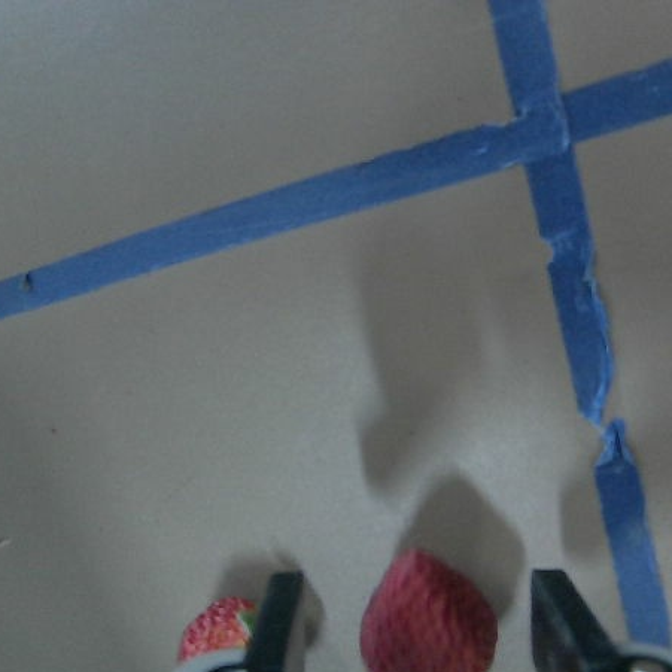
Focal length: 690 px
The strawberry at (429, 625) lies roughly 1.2 cm from the fingertips.
